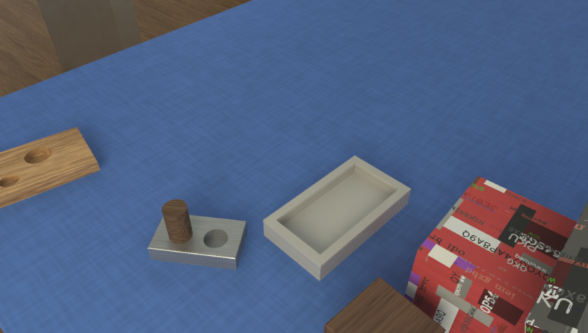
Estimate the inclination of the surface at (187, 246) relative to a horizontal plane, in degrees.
0

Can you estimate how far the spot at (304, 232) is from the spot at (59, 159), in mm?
249

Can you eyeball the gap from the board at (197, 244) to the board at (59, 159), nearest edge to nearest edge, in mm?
105

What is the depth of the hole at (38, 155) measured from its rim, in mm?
9

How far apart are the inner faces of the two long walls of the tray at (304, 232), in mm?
49

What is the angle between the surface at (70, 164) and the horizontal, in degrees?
0

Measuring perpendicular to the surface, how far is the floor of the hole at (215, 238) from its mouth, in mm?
9

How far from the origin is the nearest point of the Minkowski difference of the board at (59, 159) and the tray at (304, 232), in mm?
182

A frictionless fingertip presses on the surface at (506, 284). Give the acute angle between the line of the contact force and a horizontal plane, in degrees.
90

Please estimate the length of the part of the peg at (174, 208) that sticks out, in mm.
31

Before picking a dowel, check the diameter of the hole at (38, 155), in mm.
24

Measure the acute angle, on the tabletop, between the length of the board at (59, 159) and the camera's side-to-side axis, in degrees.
35

